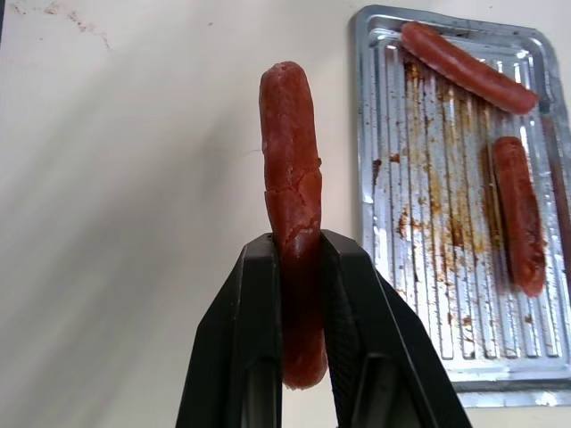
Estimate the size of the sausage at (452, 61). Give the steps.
Actual size ≈ 9.5 cm
Endpoints: (402, 30), (530, 110)
Size in the image = √((530 − 402)² + (110 − 30)²) = 151 px
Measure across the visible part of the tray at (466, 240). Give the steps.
Actual size ≈ 23.0 cm
Endpoints: (461, 20), (471, 406)
Size in the image = √((471 − 461)² + (406 − 20)²) = 386 px
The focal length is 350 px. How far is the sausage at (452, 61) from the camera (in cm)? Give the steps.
Depth = focal length × actual size ÷ size in the image = 350 × 9.5 ÷ 151 = 22.0 cm
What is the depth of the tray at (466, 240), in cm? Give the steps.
Depth = focal length × actual size ÷ size in the image = 350 × 23.0 ÷ 386 = 20.9 cm
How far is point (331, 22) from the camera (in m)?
0.214
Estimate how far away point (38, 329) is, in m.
0.157
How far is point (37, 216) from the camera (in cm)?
16.5
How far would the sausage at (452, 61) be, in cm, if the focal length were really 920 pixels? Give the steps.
Depth = focal length × actual size ÷ size in the image = 920 × 9.5 ÷ 151 = 57.9 cm
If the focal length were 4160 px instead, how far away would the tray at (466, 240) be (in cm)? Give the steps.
Depth = focal length × actual size ÷ size in the image = 4160 × 23.0 ÷ 386 = 247.9 cm
